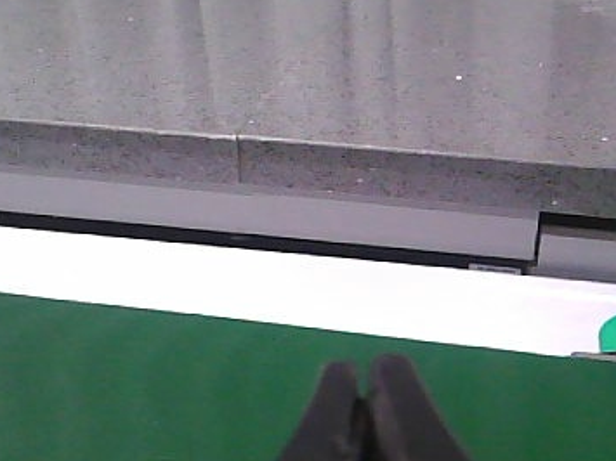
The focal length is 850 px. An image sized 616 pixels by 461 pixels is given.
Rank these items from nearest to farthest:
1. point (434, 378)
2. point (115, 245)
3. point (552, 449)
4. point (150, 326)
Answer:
point (552, 449) → point (434, 378) → point (150, 326) → point (115, 245)

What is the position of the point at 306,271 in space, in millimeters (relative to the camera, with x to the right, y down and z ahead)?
(-1, 30, 629)

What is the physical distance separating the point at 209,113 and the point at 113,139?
7.3cm

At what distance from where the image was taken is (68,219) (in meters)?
0.69

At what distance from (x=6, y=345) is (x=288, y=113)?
0.946ft

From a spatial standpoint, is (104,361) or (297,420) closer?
(297,420)

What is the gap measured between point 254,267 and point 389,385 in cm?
53.5

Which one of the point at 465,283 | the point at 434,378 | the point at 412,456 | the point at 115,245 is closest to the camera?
the point at 412,456

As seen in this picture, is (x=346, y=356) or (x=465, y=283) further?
(x=465, y=283)

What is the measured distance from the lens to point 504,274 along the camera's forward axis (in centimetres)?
62.1

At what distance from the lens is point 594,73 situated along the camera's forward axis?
0.73m

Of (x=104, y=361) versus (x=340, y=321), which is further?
(x=340, y=321)

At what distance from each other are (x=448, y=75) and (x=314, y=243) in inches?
7.87

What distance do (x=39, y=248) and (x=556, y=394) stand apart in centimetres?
41.8

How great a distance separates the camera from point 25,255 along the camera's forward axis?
2.146 feet

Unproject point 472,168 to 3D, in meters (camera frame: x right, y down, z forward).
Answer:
(0.114, -0.043, 0.586)

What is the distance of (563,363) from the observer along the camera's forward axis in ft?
1.38

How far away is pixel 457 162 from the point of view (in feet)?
1.92

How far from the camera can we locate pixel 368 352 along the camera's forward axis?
432 mm

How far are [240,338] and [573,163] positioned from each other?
269 millimetres

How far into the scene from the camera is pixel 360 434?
0.09 meters

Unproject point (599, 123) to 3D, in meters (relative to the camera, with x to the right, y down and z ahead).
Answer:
(0.220, -0.080, 0.630)

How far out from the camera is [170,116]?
647 mm
